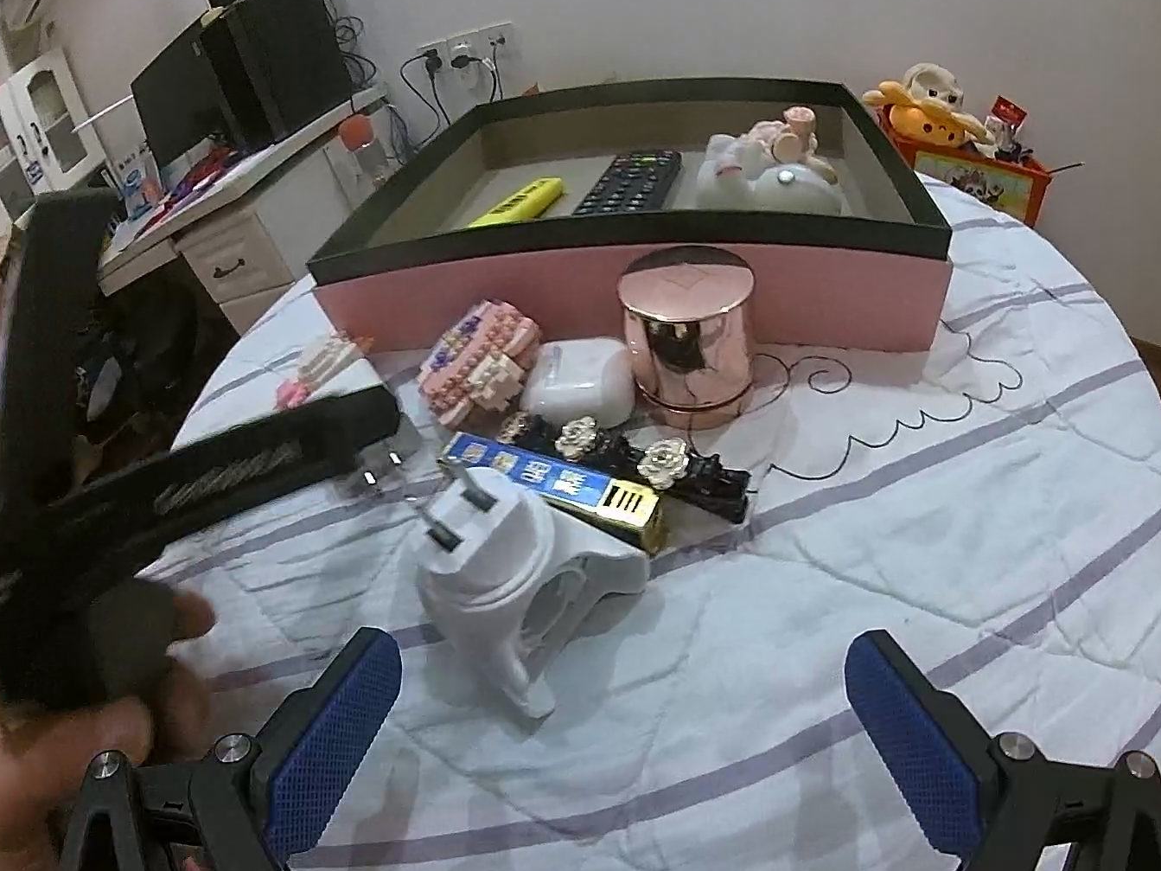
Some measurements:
If this scene were split into depth-ordered layers for compositing, would the layer for the remote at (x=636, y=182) sit below the layer for the rose-gold canister?

yes

To focus on the remote instead of the rose-gold canister, should a photographer set the lens farther or nearer?

farther

